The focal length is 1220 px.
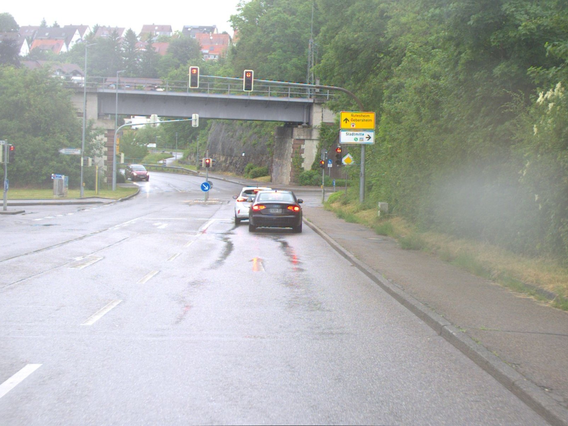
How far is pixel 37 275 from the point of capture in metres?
20.3

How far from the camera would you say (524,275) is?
2068cm

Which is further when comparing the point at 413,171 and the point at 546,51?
the point at 413,171

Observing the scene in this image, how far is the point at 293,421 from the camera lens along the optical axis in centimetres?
800

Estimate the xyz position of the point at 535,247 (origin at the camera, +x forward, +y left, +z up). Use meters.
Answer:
(23.51, -4.87, -0.66)

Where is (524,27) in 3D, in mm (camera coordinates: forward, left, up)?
(26574, -5250, 4029)

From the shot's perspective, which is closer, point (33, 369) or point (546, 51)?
point (33, 369)

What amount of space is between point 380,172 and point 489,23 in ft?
100

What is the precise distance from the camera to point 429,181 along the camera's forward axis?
128 ft

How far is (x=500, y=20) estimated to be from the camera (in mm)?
26571

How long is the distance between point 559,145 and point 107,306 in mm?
9376

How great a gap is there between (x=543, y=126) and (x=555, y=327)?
34.1 feet

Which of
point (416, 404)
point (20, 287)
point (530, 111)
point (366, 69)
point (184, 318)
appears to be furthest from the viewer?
point (366, 69)

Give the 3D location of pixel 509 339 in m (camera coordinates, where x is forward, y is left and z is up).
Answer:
(12.12, -2.24, -1.26)

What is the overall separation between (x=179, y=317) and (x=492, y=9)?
15430 mm

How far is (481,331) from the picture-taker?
12.5m

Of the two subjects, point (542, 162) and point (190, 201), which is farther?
point (190, 201)

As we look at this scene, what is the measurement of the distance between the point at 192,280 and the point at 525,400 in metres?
11.3

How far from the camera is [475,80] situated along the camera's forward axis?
92.9 ft

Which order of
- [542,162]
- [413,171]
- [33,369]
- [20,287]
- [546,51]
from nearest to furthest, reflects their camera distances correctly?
[33,369], [20,287], [542,162], [546,51], [413,171]

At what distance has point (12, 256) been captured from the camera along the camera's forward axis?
25.4 metres

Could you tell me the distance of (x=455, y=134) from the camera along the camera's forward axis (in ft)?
113

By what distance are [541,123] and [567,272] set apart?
17.3 ft
